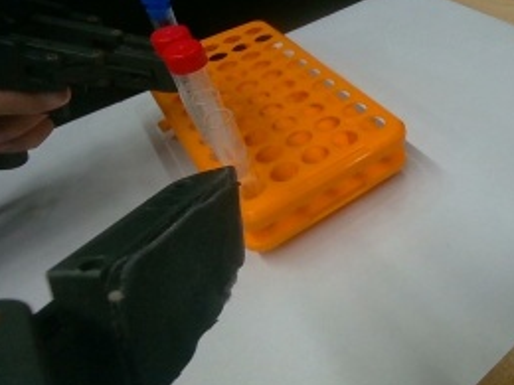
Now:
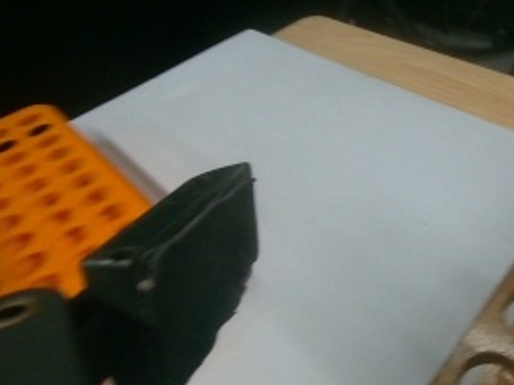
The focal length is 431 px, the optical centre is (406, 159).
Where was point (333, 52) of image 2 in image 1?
[480, 9]
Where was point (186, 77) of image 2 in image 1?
[355, 18]
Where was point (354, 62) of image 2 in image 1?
[501, 18]
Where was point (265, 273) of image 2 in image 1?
[447, 165]
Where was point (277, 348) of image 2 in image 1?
[464, 216]
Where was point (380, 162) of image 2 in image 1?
out of view
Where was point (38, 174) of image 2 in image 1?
[273, 67]
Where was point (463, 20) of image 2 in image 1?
out of view
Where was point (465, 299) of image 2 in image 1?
out of view
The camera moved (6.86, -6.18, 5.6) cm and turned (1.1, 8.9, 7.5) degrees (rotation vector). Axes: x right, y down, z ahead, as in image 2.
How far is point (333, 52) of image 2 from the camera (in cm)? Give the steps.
Same point in image 1: (480, 9)
Lens distortion: small
Corrected for the turn = (480, 9) rotated by (-1.1, -8.9, -7.5) degrees = (393, 16)
Shift in x = 393 - 333 = 60 px
Pixels from centre = 393 - 406 = -13 px
Depth = (focal length * move right - pixels from centre * move ahead) / shift = (431 * 6.86 - (-13) * 5.6) / 60 = (2956.66 - (-72.8)) / 60 = 3029.46 / 60 = 50.5 cm
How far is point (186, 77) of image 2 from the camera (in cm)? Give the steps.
Same point in image 1: (355, 18)
Lens distortion: small
Corrected for the turn = (355, 18) rotated by (-1.1, -8.9, -7.5) degrees = (268, 35)
Shift in x = 268 - 186 = 82 px
Pixels from centre = 268 - 406 = -138 px
Depth = (focal length * move right - pixels from centre * move ahead) / shift = (431 * 6.86 - (-138) * 5.6) / 82 = (2956.66 - (-772.8)) / 82 = 3729.46 / 82 = 45.5 cm
